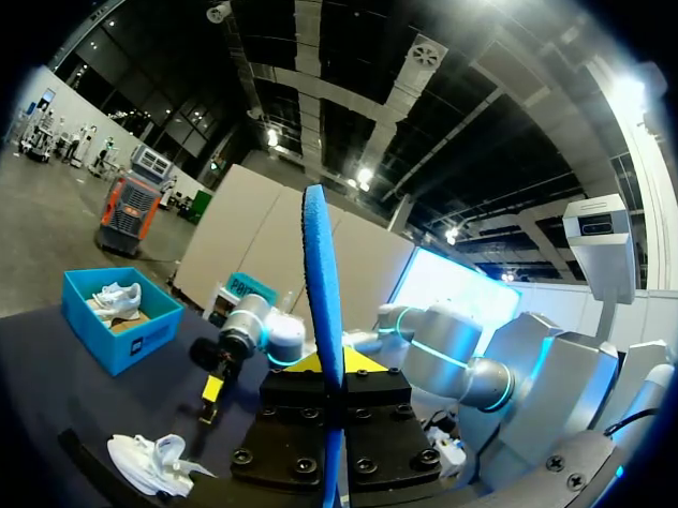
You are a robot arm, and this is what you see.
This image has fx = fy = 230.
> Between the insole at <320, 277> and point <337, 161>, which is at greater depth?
Point <337, 161>.
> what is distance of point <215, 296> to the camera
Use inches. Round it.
65 in.
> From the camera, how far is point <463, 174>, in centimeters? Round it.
454 cm.
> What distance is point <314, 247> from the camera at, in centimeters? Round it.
7 cm.
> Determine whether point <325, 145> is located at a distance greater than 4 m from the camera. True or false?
True.
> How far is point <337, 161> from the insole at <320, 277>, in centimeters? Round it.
729 cm.
